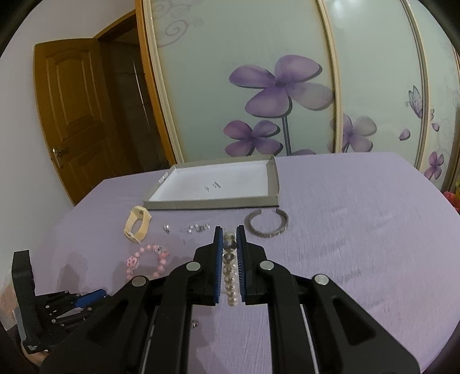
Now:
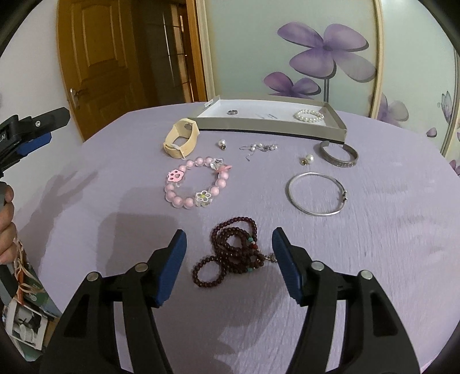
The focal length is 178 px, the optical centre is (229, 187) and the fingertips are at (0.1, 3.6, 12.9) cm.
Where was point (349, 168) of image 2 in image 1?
[275, 237]
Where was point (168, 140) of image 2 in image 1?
[127, 225]
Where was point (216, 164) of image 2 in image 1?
[158, 252]
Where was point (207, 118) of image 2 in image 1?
[156, 201]
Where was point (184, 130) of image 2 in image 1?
[139, 215]
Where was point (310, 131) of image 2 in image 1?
[244, 202]
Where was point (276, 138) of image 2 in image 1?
[213, 213]
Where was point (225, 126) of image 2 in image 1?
[172, 207]
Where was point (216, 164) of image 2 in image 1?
[158, 251]
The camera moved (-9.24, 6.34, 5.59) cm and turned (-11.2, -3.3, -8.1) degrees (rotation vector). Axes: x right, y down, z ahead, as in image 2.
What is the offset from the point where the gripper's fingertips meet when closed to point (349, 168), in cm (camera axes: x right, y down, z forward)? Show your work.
In image 1: (275, 237)
Lens distortion: too large to triangulate
Estimated depth ~ 21.0 cm
Right of the camera ~ 17.0 cm
Down from the camera ~ -2.6 cm
Offset = (right, down, depth) - fingertips = (17.0, -2.6, 21.0) - (0.1, 3.6, 12.9) = (16.9, -6.2, 8.1) cm
Between the fingers? no
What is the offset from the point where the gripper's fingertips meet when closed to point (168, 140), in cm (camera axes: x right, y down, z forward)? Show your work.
In image 1: (127, 225)
Lens distortion: too large to triangulate
Estimated depth ~ 27.3 cm
Right of the camera ~ -10.1 cm
Down from the camera ~ -7.7 cm
Offset = (right, down, depth) - fingertips = (-10.1, -7.7, 27.3) - (0.1, 3.6, 12.9) = (-10.2, -11.3, 14.4) cm
Between the fingers? no
